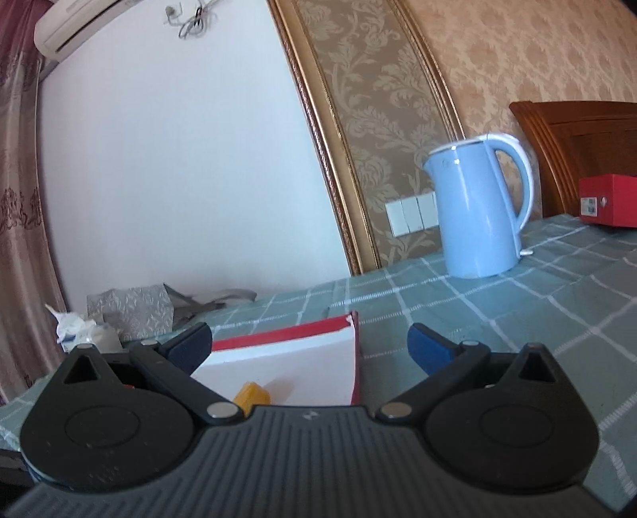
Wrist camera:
Could you estimate how far pixel (61, 269) is from the camera in mm? Leave out the unit.
Answer:
996
Judge whether pixel (133, 146) lies more than 590 millimeters away from the camera.
Answer:
yes
Which one is farther, camera-wise: pixel (476, 358) or pixel (201, 173)?
Answer:
pixel (201, 173)
